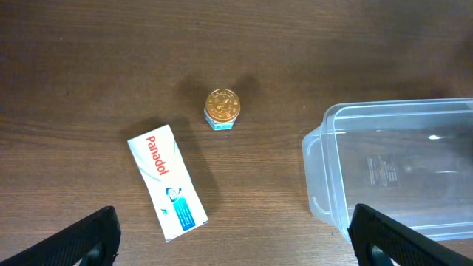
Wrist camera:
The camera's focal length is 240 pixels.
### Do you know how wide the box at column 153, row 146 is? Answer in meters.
0.046 m or so.

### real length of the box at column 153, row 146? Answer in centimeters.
11.9 cm or so.

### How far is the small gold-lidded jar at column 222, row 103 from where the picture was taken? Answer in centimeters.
Looks like 27.2 cm.

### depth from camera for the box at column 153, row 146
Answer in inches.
Approximately 10.8 in.

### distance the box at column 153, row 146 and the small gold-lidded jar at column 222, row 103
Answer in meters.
It's about 0.094 m.

